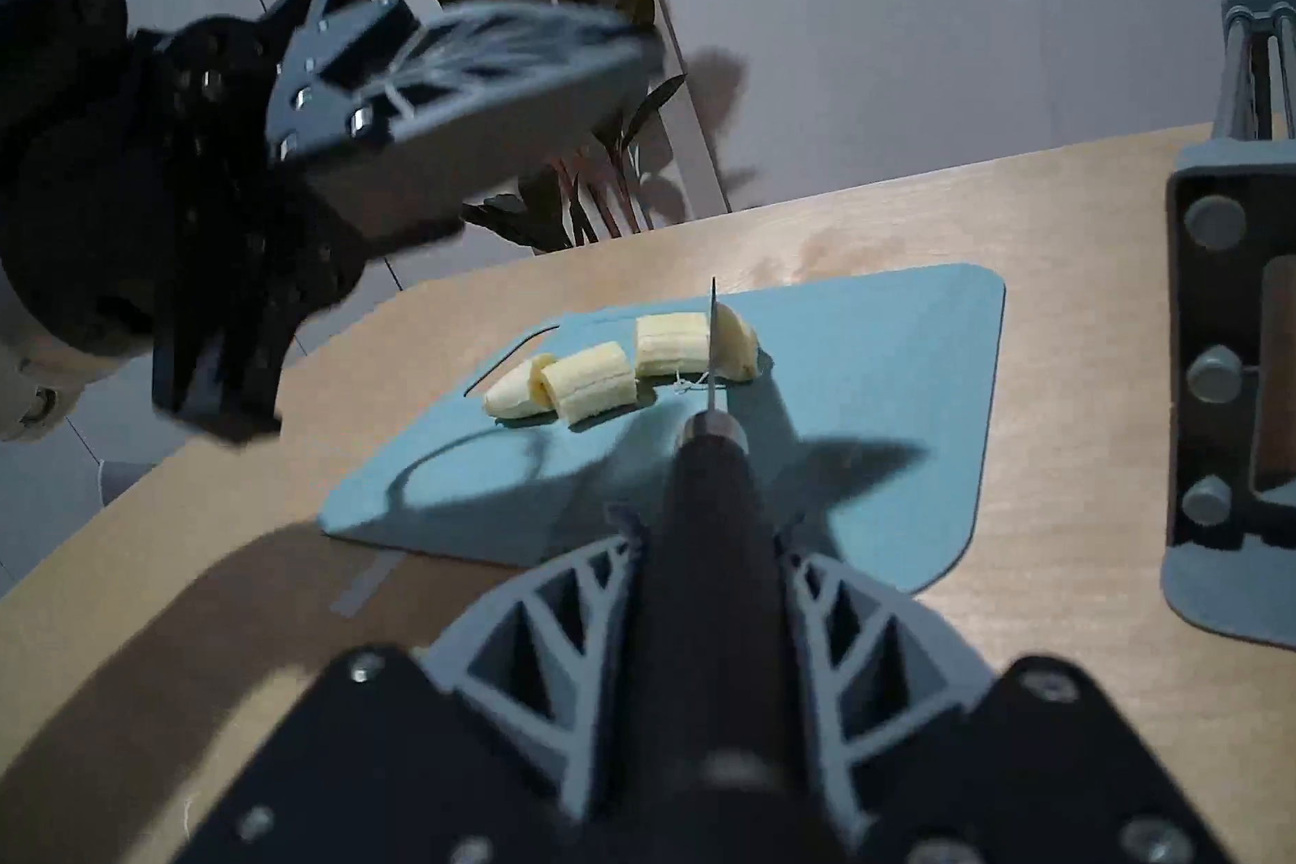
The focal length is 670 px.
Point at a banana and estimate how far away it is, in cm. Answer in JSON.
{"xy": [591, 383], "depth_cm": 27.6}
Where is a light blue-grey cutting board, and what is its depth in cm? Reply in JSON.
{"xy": [862, 412], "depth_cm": 23.1}
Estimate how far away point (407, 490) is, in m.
0.29
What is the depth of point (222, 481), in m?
0.38
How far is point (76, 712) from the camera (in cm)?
21.8
